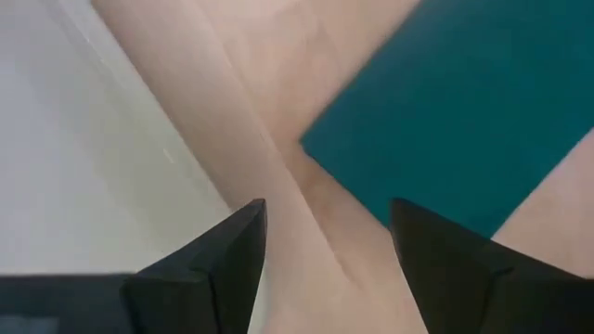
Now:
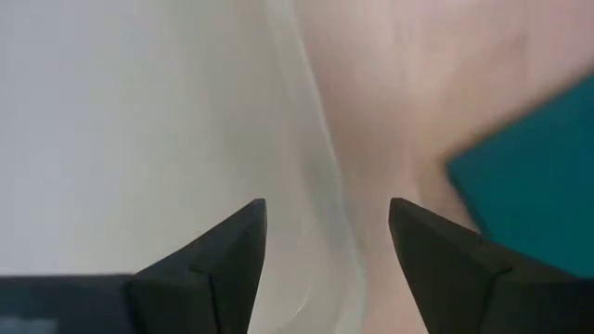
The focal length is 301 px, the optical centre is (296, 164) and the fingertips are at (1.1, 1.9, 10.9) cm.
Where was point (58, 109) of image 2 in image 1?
out of view
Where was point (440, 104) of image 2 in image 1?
[280, 93]
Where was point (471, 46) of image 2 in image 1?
[288, 43]
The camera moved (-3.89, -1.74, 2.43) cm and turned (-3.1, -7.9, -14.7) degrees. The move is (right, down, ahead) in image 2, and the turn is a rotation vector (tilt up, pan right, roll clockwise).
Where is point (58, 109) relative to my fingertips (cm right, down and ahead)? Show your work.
In image 1: out of view, so can't triangulate
Estimated depth ≈ 13.2 cm
Right of the camera = (x - centre x) * depth / focal length = (58 - 296) * 13.2 / 301 = -10.4 cm
Down from the camera = (y - centre y) * depth / focal length = (109 - 164) * 13.2 / 301 = -2.4 cm
From the fingertips = (right, down, depth) - fingertips = (-10.4, -2.4, 13.2) - (1.1, 1.9, 10.9) = (-11.5, -4.3, 2.3) cm
Between the fingers? no
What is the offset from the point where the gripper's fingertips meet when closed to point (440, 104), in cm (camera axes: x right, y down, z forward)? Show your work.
In image 1: (280, 93)
Lens distortion: small
With the camera's turn undone = (280, 93) rotated by (3.1, 7.9, 14.7) degrees = (342, 79)
Shift in x = 342 - 440 = -98 px
Pixels from centre = 342 - 296 = 46 px
Depth = (focal length * move right - pixels from centre * move ahead) / shift = (301 * (-3.89) - 46 * 2.43) / (-98) = (-1170.89 - 111.78) / (-98) = -1282.67 / (-98) = 13.1 cm
Right of the camera = (x - centre x) * depth / focal length = (440 - 296) * 13.1 / 301 = 6.3 cm
Down from the camera = (y - centre y) * depth / focal length = (104 - 164) * 13.1 / 301 = -2.6 cm
From the fingertips = (right, down, depth) - fingertips = (6.3, -2.6, 13.1) - (1.1, 1.9, 10.9) = (5.2, -4.5, 2.2) cm
Between the fingers? no
